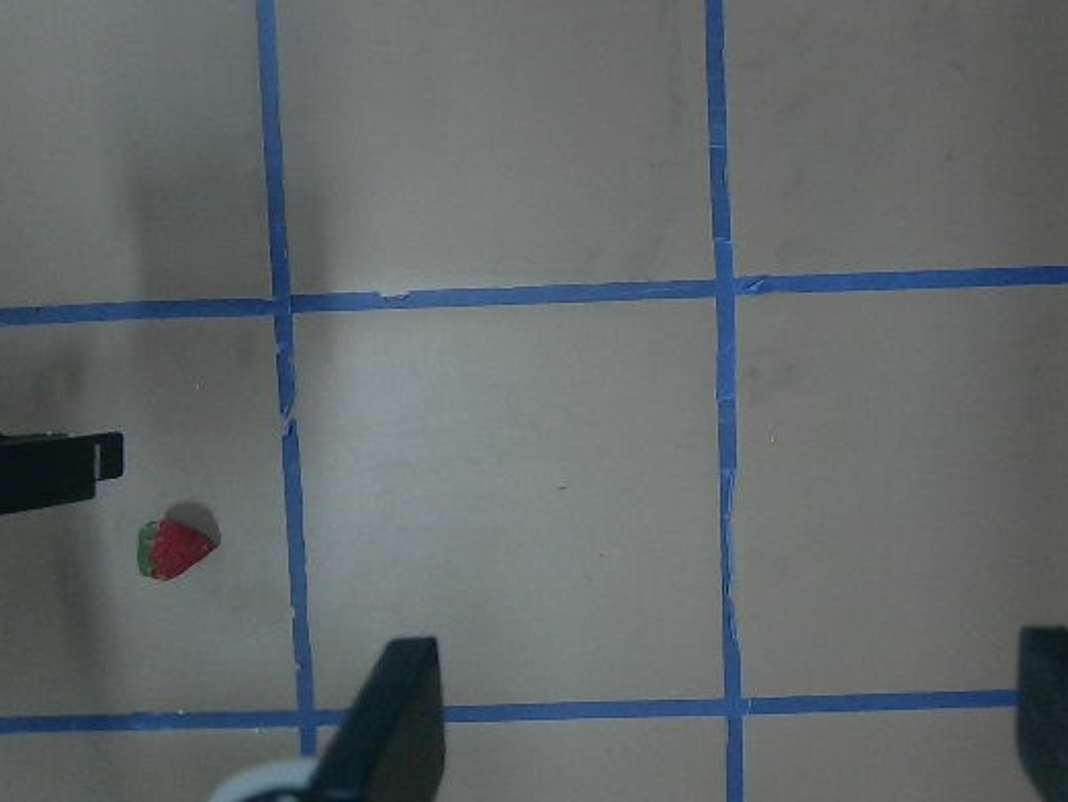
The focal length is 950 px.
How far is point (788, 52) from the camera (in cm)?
51.2
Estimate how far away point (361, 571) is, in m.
0.538
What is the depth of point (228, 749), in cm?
54.7
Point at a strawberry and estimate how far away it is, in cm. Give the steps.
Location: (172, 547)
Endpoints: (176, 522), (176, 575)
Size in the image = 575 - 522 = 53 px
Actual size ≈ 2.9 cm
Distance = focal length * actual size / size in the image = 950 * 2.9 / 53 = 52.0 cm
